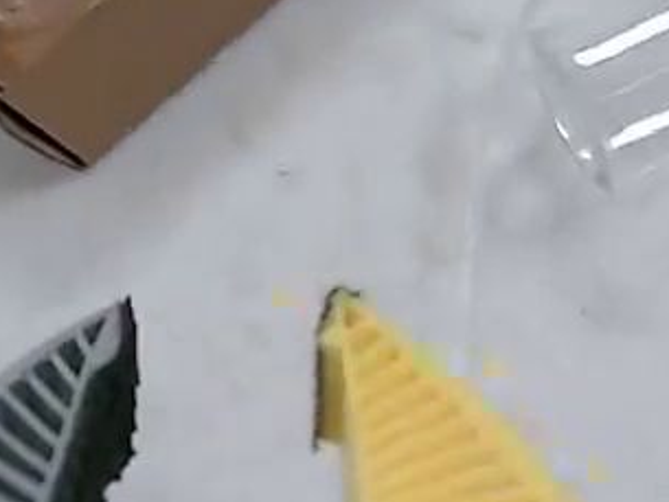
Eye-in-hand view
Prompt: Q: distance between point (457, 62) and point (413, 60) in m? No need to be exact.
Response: It's about 0.01 metres.

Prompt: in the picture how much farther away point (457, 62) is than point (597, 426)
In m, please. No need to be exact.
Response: Point (457, 62) sits 0.04 metres further back.

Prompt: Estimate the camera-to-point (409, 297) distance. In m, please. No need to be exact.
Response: I'd estimate 0.25 metres.

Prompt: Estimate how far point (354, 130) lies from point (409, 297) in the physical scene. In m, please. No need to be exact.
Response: Roughly 0.05 metres in a straight line.

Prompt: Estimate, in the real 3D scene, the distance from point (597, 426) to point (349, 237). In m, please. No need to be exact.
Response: Roughly 0.07 metres.

